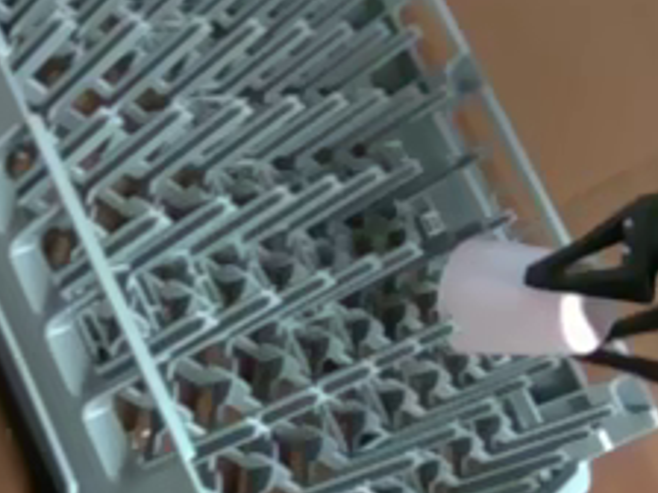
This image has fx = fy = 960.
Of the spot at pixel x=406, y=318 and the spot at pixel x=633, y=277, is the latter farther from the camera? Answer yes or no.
No.
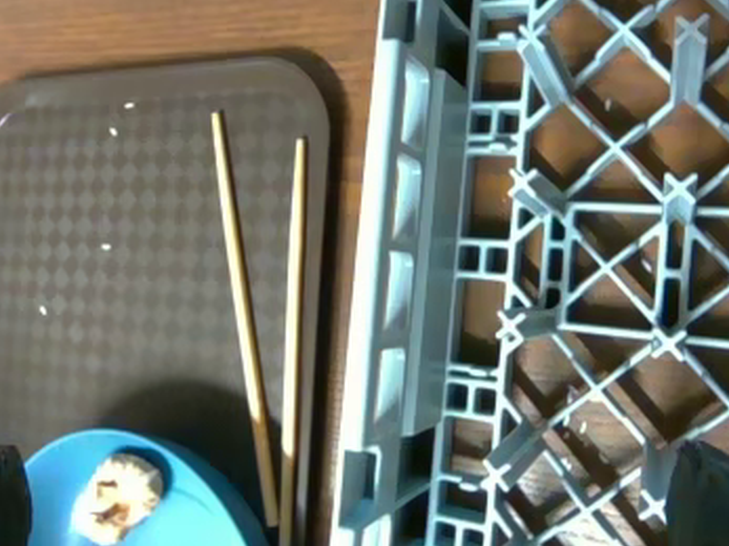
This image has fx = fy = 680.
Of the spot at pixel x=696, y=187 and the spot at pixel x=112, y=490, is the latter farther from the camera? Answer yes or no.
Yes.
